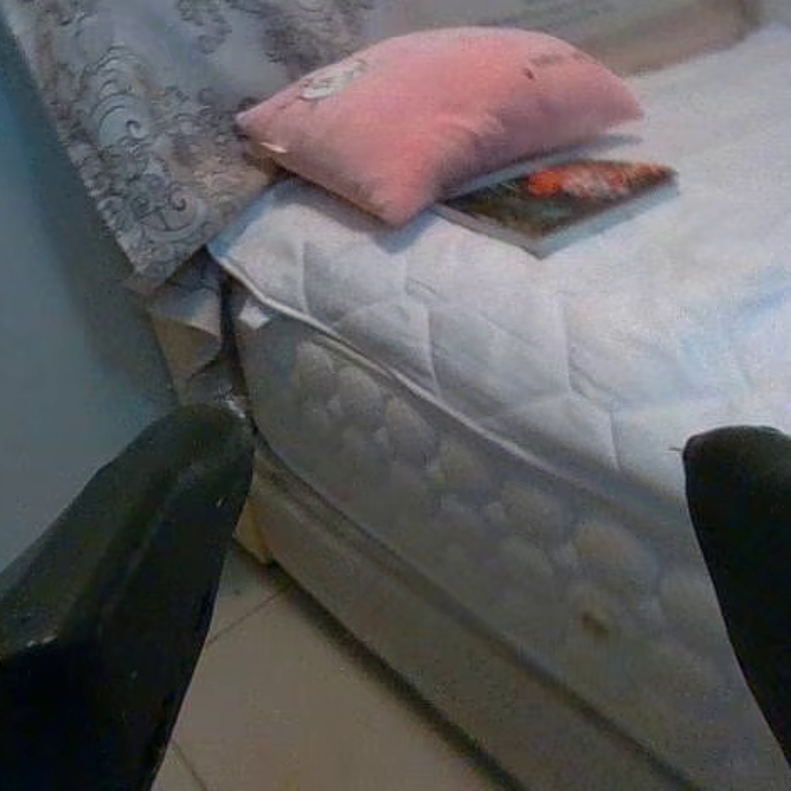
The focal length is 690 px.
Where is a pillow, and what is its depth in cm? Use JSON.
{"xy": [435, 108], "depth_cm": 67.0}
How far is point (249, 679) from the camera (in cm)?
90.7
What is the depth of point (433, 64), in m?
0.699
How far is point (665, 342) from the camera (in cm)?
47.9
